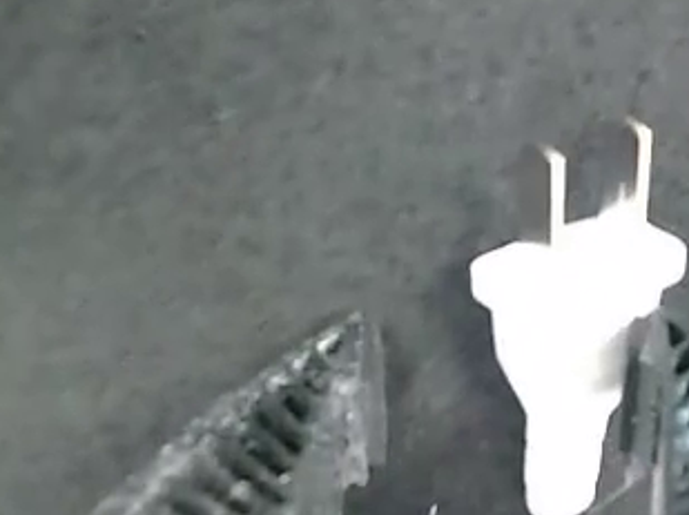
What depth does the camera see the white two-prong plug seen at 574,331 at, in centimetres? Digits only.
11.5
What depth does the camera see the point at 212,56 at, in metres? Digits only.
0.110
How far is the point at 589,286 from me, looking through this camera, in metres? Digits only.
0.115
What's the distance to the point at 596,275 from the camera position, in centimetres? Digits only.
11.6
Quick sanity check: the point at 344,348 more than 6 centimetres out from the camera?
Yes
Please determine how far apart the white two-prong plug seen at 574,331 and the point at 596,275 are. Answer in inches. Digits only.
0.3
